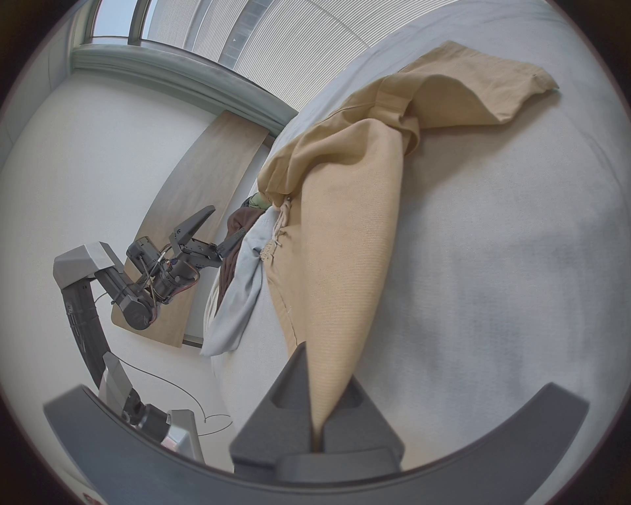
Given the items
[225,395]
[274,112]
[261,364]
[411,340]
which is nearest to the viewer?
[411,340]

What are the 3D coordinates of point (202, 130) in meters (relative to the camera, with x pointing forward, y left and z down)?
(0.887, 0.780, -0.854)

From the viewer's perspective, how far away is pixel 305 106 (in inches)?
35.45

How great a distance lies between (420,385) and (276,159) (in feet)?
0.79

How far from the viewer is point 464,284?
0.245ft

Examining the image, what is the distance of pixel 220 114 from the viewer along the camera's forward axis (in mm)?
916

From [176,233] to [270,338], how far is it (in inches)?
8.12

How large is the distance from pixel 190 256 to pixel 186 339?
2.489 ft

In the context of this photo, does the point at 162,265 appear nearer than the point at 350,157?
No

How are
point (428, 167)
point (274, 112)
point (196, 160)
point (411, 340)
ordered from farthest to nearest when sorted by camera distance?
1. point (274, 112)
2. point (196, 160)
3. point (428, 167)
4. point (411, 340)

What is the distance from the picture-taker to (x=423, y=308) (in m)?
0.09

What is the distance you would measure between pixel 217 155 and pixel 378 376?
1.24 metres

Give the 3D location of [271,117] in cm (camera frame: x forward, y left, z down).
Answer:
(98.9, 31.0, -96.1)

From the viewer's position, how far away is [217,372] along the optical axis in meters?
0.39

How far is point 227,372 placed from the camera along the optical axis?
0.32 metres

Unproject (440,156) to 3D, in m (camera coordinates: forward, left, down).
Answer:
(0.103, -0.099, -0.076)

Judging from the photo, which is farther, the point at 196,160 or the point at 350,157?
the point at 196,160

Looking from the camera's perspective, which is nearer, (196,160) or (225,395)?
(225,395)

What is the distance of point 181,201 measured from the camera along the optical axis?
74.8 centimetres

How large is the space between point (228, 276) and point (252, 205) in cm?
21.1

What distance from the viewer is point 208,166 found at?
853mm

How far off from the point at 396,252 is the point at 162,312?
96.8 cm

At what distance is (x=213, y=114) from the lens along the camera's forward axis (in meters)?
0.94
